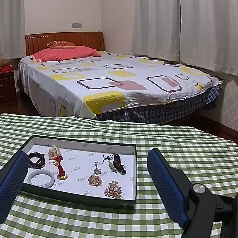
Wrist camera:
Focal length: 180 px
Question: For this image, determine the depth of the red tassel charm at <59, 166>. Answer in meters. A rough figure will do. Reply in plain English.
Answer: The z-distance from the camera to the red tassel charm at <59, 166> is 0.45 m.

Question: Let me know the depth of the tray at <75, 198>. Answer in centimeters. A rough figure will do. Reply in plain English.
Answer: The tray at <75, 198> is at a depth of 34 cm.

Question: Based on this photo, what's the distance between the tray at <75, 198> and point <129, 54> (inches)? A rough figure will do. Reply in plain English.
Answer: The 3D distance between the tray at <75, 198> and point <129, 54> comes to 101 in.

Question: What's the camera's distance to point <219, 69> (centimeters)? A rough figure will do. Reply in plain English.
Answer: Seen from the camera, point <219, 69> lies at a depth of 147 cm.

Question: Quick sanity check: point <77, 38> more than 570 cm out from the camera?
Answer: Nope.

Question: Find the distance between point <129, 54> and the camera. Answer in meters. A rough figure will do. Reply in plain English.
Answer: The range from the camera to point <129, 54> is 2.61 m.

